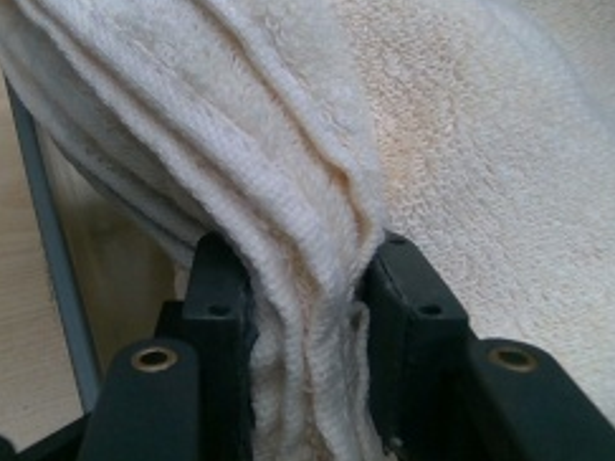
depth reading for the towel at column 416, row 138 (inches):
5
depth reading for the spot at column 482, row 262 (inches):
5
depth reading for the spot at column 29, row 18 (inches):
3
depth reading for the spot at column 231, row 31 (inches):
4
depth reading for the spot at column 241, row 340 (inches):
3
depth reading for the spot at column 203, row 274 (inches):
3
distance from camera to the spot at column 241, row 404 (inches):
3
